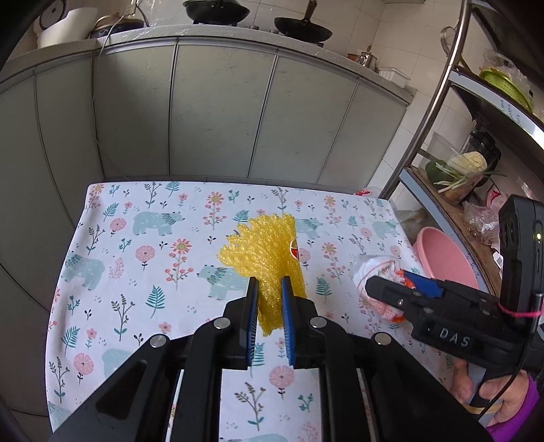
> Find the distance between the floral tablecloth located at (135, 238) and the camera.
0.203 m
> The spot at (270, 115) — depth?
0.821 m
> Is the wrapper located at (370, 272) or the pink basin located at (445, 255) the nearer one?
the wrapper
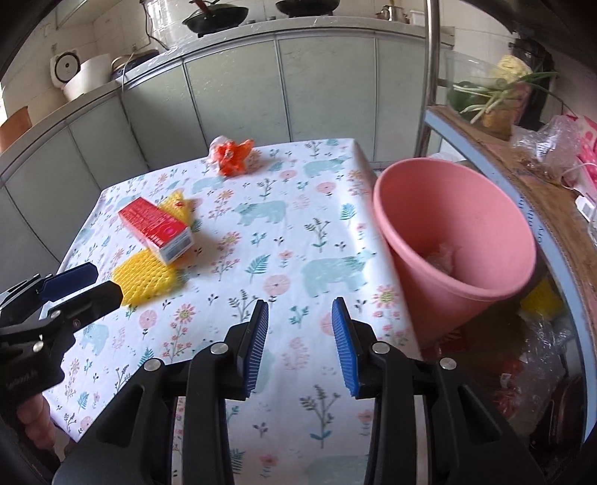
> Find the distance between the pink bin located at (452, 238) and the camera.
0.340 m
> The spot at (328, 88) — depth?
0.789 m
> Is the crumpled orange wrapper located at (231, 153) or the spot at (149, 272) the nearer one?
the spot at (149, 272)
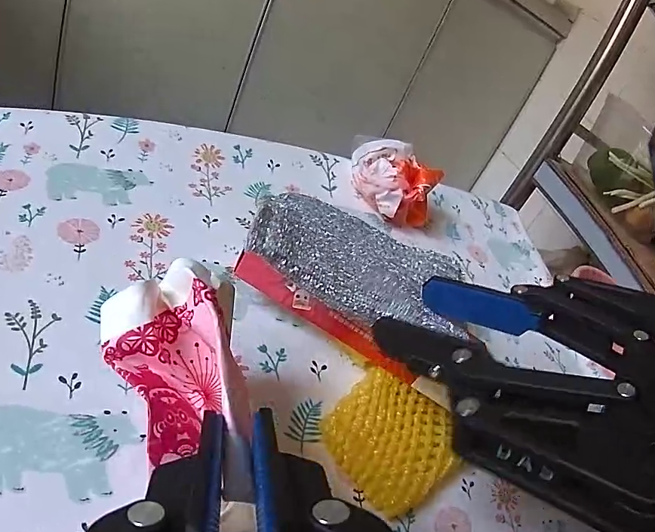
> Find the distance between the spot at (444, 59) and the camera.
1.053 m
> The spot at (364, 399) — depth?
0.205 m
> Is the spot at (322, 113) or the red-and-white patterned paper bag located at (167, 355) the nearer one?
the red-and-white patterned paper bag located at (167, 355)
